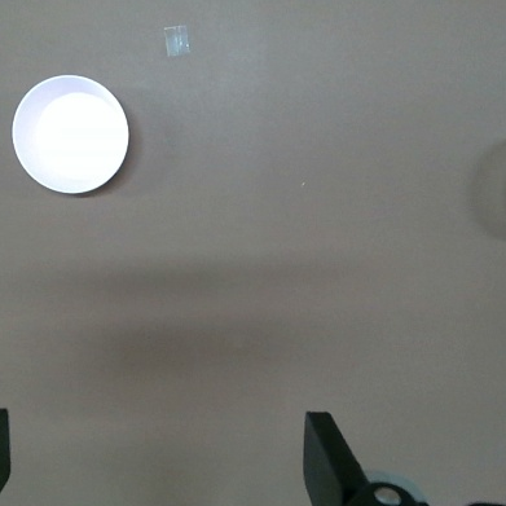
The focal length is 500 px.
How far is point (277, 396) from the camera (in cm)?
60.3
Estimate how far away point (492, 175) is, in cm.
55.7
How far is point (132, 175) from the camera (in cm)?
56.1
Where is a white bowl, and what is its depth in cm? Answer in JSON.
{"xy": [70, 132], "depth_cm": 55.0}
